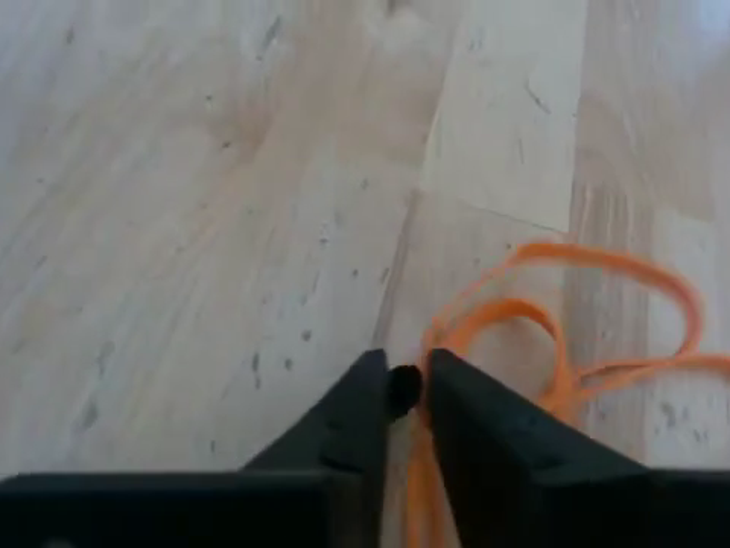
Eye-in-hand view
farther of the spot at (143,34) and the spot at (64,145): The spot at (143,34)
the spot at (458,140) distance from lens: 154 millimeters
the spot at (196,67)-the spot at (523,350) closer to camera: The spot at (523,350)
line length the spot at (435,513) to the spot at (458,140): 106 millimeters
